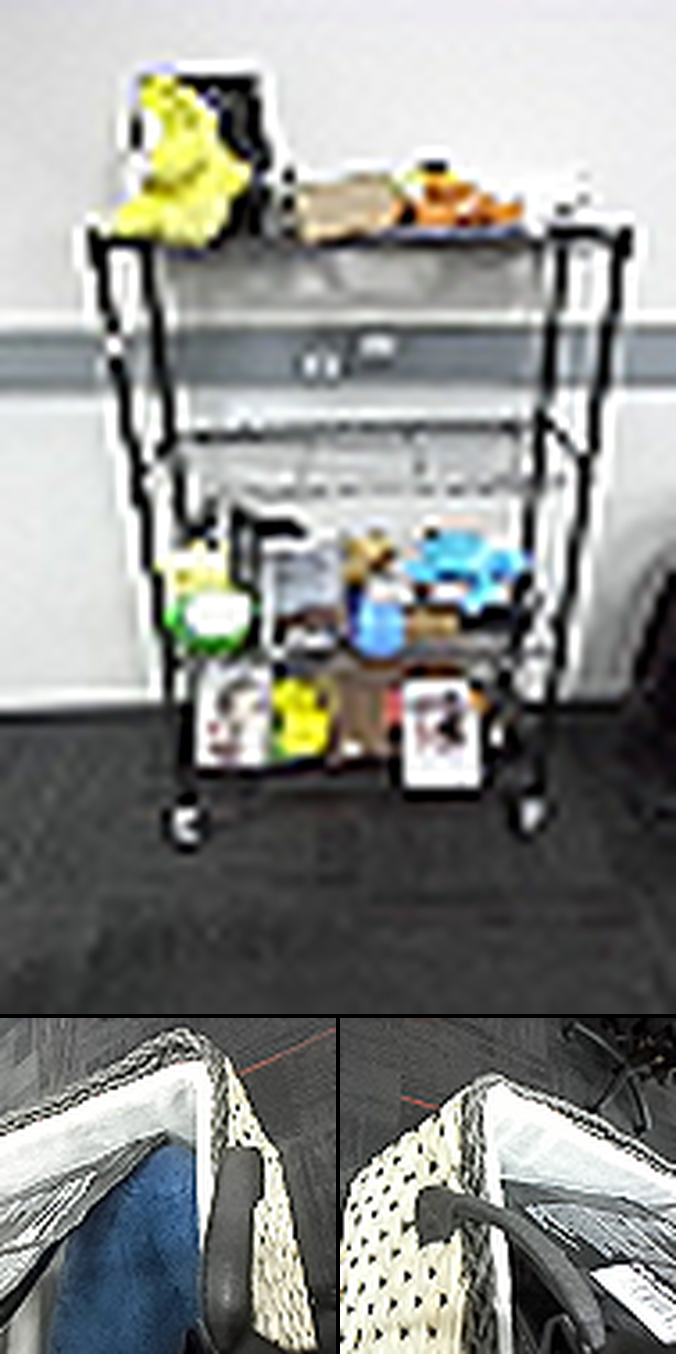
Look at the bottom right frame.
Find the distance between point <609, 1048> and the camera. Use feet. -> ~5.0 feet
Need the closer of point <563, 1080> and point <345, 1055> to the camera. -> Point <345, 1055>
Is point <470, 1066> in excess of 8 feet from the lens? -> No
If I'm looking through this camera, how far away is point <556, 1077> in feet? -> ~4.7 feet
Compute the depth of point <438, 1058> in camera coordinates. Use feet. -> ~3.5 feet
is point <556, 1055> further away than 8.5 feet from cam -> No
